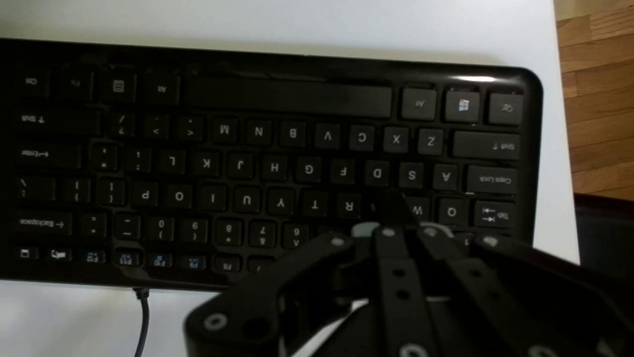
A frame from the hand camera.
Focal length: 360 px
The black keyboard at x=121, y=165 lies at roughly 8.1 inches from the camera.
